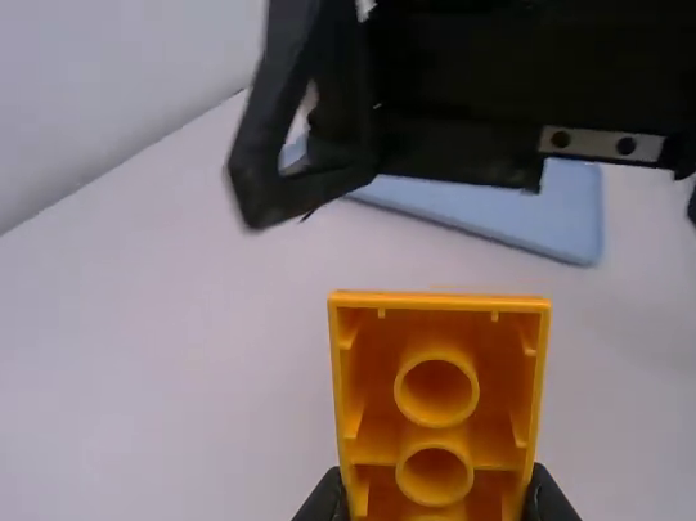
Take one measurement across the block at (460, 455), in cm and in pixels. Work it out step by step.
Real span ≈ 3.1 cm
Edges: (338, 452), (532, 458)
Apparent span = √((532 − 338)² + (458 − 452)²) = 194 px
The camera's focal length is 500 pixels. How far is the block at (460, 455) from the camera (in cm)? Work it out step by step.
Depth = focal length × real span ÷ apparent span = 500 × 3.1 ÷ 194 = 8.0 cm
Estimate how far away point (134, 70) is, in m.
0.543
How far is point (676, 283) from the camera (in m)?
0.540
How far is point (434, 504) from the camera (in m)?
0.084
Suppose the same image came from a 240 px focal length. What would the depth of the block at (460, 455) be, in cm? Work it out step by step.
Depth = focal length × real span ÷ apparent span = 240 × 3.1 ÷ 194 = 3.8 cm
